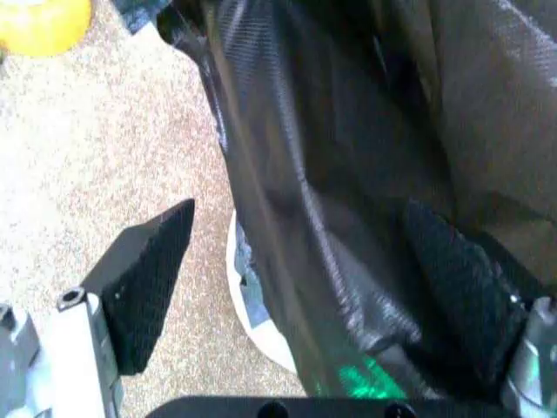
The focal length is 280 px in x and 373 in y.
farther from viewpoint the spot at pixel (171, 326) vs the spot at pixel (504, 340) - the spot at pixel (171, 326)
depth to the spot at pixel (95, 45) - 14.5 inches
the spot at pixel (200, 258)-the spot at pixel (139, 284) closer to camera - the spot at pixel (139, 284)
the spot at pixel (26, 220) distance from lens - 11.7 inches
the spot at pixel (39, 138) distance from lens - 12.7 inches
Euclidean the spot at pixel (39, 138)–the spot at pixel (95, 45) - 4.6 inches
